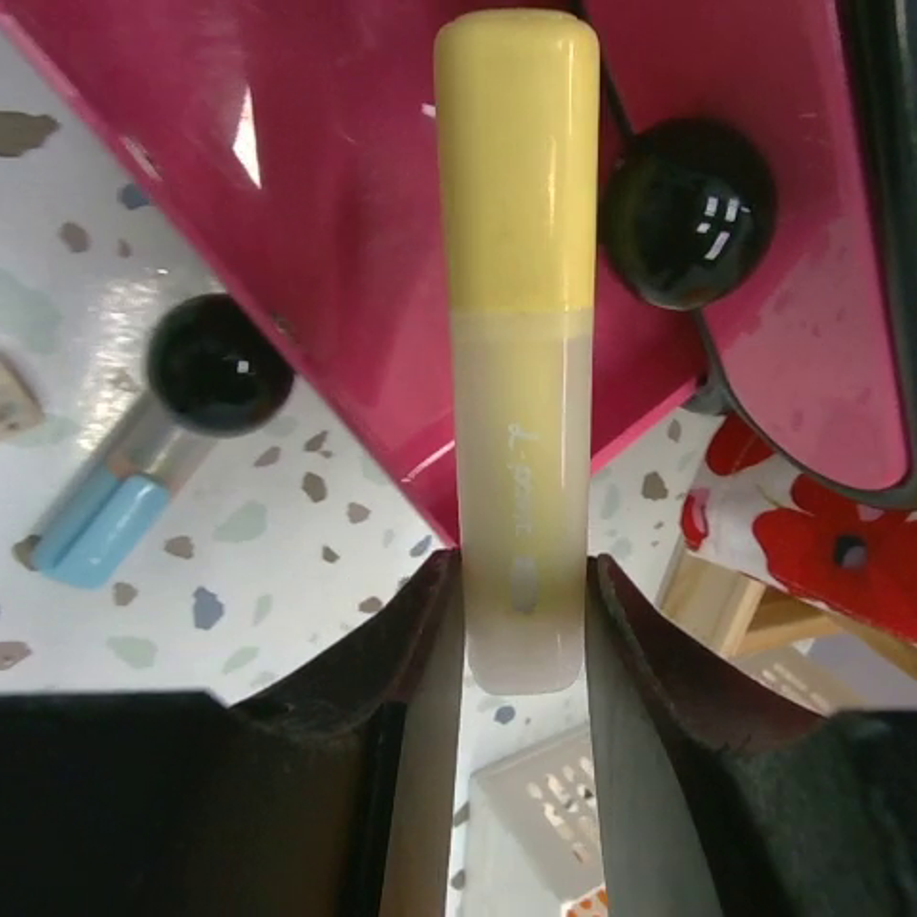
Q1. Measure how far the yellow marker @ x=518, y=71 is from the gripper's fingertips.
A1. I estimate 0.087 m.

